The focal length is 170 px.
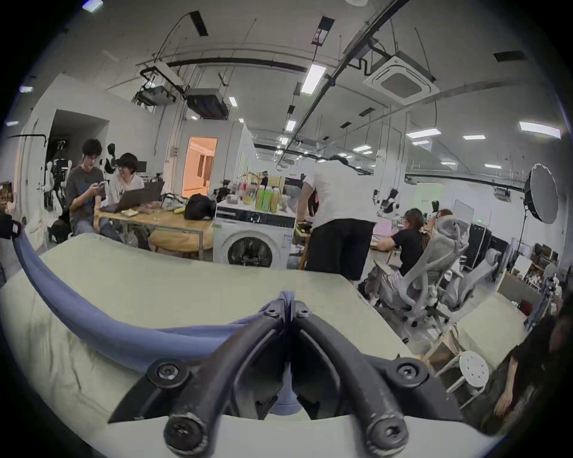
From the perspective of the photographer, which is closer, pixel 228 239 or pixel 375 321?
pixel 375 321

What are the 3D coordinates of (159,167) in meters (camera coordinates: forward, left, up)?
(4.380, 4.227, 2.073)

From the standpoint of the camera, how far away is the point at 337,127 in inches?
297.78

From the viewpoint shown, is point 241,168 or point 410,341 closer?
point 410,341

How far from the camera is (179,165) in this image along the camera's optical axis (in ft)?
16.499

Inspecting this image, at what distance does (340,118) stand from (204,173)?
6.527 metres

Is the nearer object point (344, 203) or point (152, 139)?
point (344, 203)

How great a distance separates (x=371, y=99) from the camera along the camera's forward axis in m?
4.539

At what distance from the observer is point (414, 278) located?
92.5 cm

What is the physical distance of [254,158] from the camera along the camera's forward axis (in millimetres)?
7398

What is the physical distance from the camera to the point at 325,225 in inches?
39.89

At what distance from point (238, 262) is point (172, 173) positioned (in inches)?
221.26

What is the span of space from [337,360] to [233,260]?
1339mm

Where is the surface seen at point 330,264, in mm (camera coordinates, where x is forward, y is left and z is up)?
(1036, -277, -224)

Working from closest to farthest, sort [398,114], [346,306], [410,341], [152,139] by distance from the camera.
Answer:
[346,306] → [410,341] → [152,139] → [398,114]

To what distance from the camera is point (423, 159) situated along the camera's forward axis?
544.4 cm

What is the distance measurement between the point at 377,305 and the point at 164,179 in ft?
21.030

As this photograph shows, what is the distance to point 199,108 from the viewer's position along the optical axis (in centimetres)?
388.1

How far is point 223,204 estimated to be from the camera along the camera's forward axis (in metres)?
1.154

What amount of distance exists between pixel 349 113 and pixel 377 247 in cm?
746.2

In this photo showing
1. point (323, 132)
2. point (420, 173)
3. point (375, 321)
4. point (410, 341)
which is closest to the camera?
point (375, 321)

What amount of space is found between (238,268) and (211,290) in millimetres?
259

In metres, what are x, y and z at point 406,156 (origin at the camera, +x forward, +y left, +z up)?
(5.036, -4.553, 2.779)
